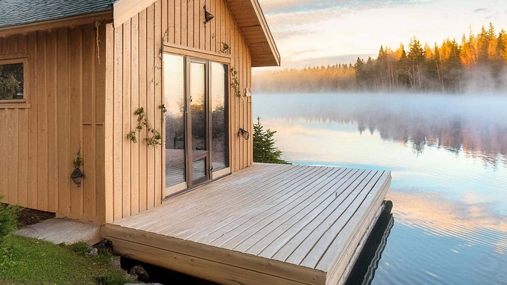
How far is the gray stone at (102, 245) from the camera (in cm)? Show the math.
Opposite edges: (92, 246), (113, 246)
True size ~ 22.9 cm
Size in pixels = 113 - 92 = 21 px
Focal length ~ 360 px
Distance from the camera = focal length * true size / size in pixels = 360 * 22.9 / 21 = 392.6 cm
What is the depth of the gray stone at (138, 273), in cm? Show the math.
Opposite edges: (132, 268), (149, 281)
True size ~ 22.6 cm
Size in pixels = sqrt((149 - 132)**2 + (281 - 268)**2) = 21 px
Distance from the camera = focal length * true size / size in pixels = 360 * 22.6 / 21 = 387.4 cm
